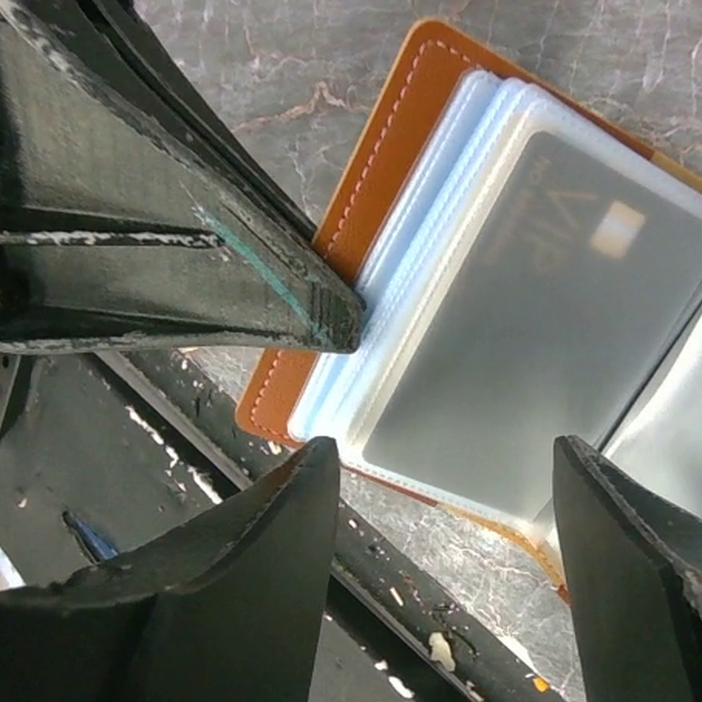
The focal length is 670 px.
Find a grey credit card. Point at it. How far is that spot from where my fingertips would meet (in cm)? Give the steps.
Where the fingertips would meet: at (446, 450), depth ≈ 14.9 cm
Grey credit card: at (592, 258), depth ≈ 14.2 cm
Ahead = object depth - fingertip depth = 14.2 - 14.9 = -0.7 cm
Right of the fingertips ≈ 3.1 cm
Down from the fingertips ≈ -4.2 cm
Distance = sqrt(ahead^2 + right^2 + down^2) = sqrt((-0.7)^2 + 3.1^2 + (-4.2)^2) = 5.3 cm
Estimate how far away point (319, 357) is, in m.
0.156
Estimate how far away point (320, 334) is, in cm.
14.6
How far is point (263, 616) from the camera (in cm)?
9.0
